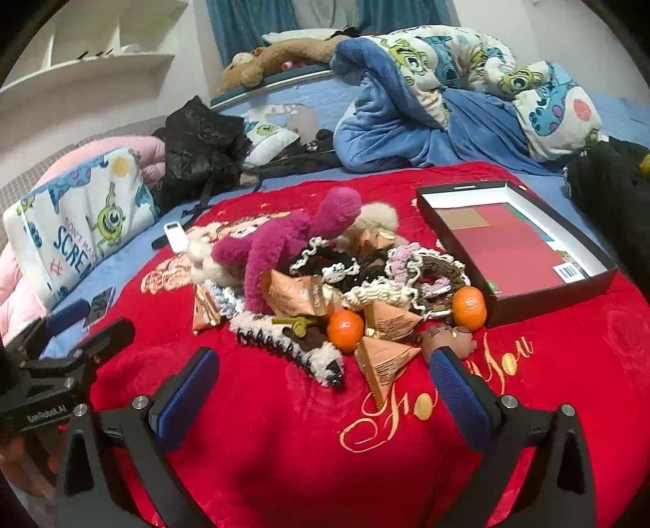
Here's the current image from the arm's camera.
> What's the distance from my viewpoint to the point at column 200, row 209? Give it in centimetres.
81.1 centimetres
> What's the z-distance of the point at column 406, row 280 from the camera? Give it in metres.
0.230 metres
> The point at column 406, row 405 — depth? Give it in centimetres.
16.1 centimetres
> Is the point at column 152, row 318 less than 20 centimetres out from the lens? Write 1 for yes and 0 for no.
0
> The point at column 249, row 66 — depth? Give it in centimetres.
94.1 centimetres
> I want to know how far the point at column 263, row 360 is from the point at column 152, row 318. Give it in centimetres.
21.6 centimetres
